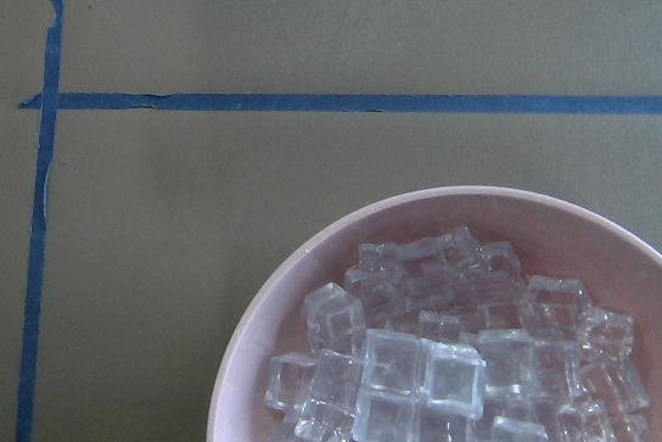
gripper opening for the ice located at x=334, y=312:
2.8 centimeters
